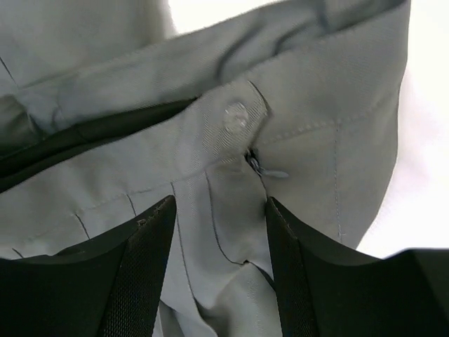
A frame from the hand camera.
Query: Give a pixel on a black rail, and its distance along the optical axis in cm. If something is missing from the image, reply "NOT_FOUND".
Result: NOT_FOUND
